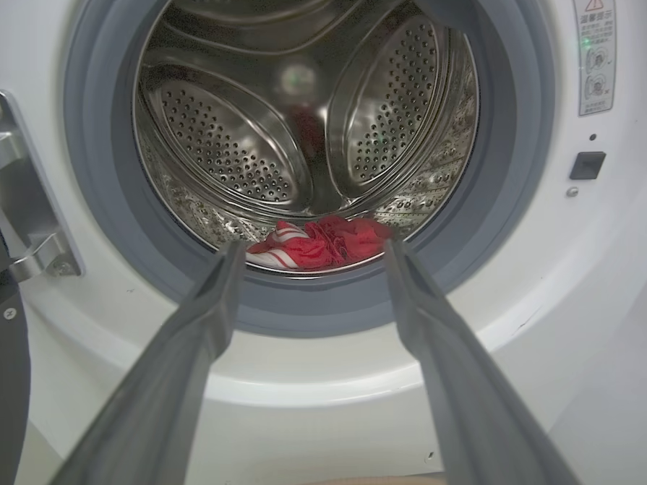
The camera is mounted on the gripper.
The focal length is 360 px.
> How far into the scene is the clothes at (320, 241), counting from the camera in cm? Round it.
About 44 centimeters from the camera.
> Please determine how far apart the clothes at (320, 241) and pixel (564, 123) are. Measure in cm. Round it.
I get 28 centimeters.
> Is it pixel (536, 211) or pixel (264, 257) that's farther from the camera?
Pixel (264, 257) is more distant.
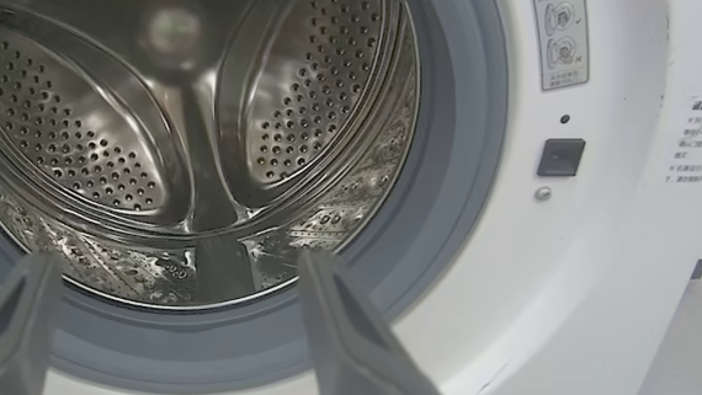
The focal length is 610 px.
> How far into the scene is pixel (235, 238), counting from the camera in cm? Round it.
About 76 centimeters from the camera.
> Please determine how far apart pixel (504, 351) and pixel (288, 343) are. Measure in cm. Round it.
I get 14 centimeters.
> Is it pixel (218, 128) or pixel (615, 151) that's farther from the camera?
Pixel (218, 128) is more distant.
